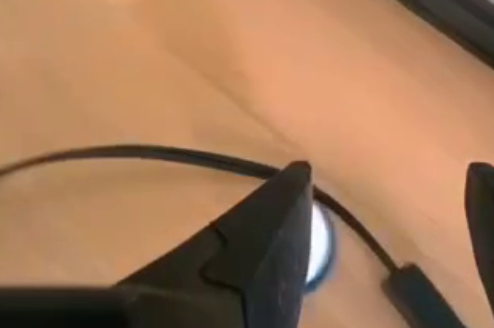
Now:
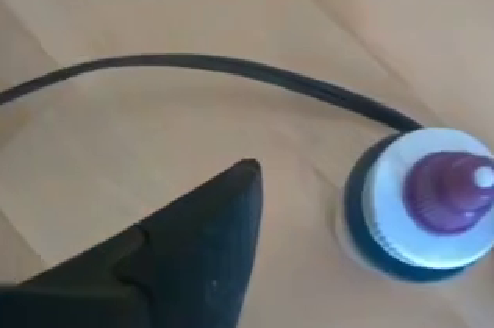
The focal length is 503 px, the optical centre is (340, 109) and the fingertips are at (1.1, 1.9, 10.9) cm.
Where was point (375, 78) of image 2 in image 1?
[275, 147]
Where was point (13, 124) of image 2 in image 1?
out of view
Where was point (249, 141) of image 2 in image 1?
[173, 214]
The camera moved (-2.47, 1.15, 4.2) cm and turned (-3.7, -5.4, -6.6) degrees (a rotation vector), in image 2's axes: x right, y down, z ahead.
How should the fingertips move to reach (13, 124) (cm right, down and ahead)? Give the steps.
In image 1: out of view, so can't triangulate
Depth by eye ≈ 19.0 cm
Right of the camera ≈ -12.5 cm
Down from the camera ≈ 0.5 cm
From the fingertips = (right, down, depth) − fingertips = (-12.5, 0.5, 19.0) − (1.1, 1.9, 10.9) = (-13.6, -1.4, 8.1) cm
Between the fingers? no
